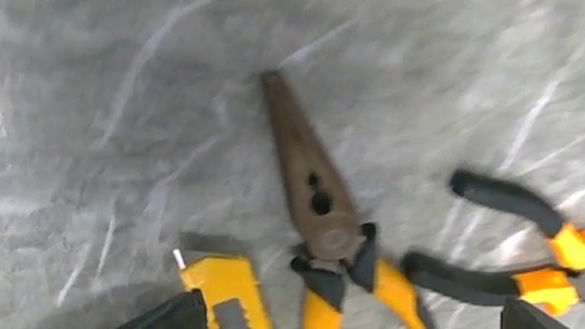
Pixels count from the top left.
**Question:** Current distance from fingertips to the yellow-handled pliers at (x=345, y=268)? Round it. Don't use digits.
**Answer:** seven centimetres

